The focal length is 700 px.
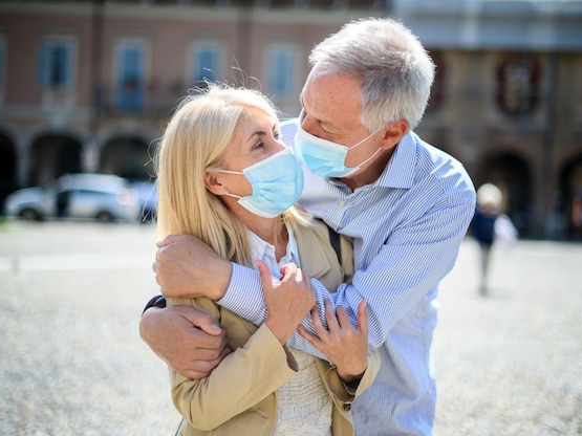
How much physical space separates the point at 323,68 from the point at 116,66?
3294cm

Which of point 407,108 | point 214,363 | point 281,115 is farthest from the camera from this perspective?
point 281,115

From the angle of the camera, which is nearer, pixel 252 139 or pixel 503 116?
pixel 252 139

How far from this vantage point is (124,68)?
33.5m

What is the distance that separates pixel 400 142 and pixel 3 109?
1347 inches

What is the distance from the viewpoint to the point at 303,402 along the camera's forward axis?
2.13 m

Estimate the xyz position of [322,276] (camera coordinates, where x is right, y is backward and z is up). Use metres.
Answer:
(0.10, -2.24, -0.19)

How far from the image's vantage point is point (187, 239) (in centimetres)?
203

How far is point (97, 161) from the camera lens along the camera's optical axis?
108 ft

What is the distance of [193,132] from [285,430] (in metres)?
0.93

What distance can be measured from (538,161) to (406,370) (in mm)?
31609

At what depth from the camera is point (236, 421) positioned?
6.60 ft

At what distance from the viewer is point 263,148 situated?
2199mm

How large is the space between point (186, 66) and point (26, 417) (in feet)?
98.4

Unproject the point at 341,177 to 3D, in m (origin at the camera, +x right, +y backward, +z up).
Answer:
(0.18, -2.54, 0.15)

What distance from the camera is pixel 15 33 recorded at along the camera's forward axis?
109 ft

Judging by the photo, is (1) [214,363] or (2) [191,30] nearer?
(1) [214,363]

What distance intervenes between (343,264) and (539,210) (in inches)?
1231

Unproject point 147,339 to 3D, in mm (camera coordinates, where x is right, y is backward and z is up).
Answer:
(-415, -2017, -350)

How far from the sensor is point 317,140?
2456 millimetres

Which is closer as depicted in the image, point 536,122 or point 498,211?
point 498,211

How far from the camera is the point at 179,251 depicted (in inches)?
78.9

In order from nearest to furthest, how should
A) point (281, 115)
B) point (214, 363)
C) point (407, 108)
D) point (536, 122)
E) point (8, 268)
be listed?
point (214, 363), point (407, 108), point (281, 115), point (8, 268), point (536, 122)
